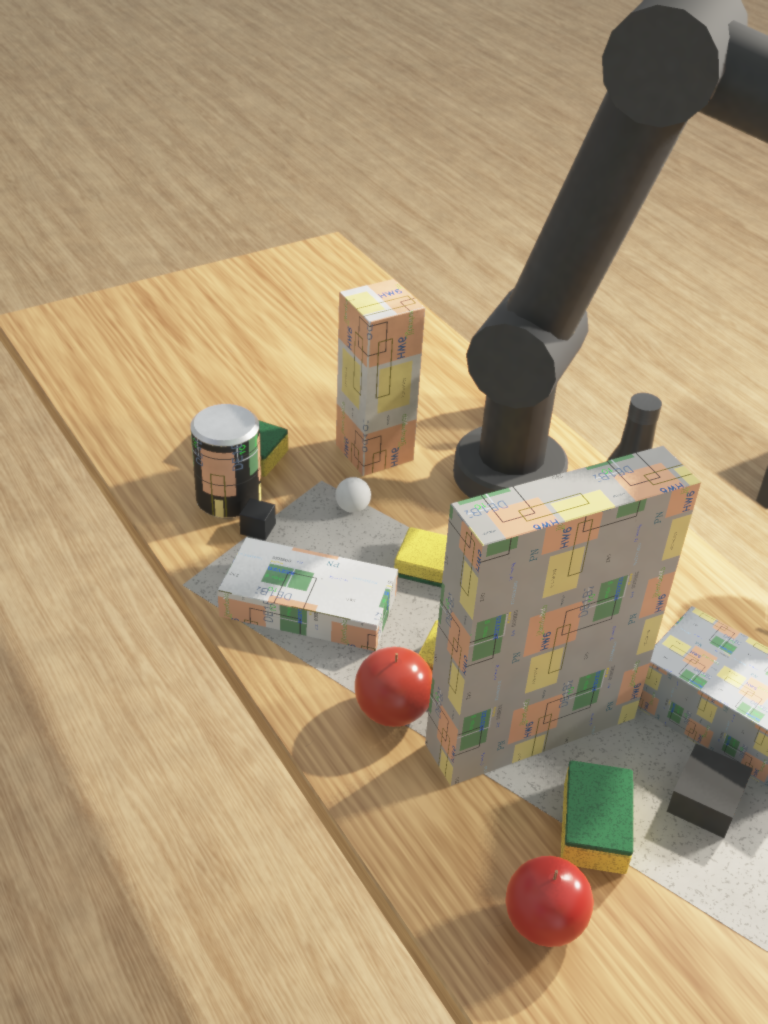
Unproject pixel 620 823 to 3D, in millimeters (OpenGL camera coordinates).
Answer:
(200, -263, -997)

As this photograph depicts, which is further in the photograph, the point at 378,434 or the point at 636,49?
the point at 378,434

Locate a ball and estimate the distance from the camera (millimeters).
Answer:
[353,495], 1311 millimeters

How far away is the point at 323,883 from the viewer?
5.947 ft

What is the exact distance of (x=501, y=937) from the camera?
950mm

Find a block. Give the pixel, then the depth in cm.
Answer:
[709,790], 103.0 cm

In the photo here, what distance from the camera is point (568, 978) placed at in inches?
36.45

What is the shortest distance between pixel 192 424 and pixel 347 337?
198mm

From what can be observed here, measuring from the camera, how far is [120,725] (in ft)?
6.647

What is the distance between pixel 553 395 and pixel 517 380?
71mm

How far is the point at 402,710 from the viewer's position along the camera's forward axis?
1068mm

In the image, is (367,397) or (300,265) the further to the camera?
(300,265)

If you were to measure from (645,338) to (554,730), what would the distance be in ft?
7.033

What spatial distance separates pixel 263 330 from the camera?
162.2cm

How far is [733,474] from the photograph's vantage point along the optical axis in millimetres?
2634

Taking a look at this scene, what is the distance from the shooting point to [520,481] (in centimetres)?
134.0

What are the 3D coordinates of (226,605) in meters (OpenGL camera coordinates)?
(-0.159, -0.094, -1.191)

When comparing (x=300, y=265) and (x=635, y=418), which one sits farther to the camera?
(x=300, y=265)

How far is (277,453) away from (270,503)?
0.110m
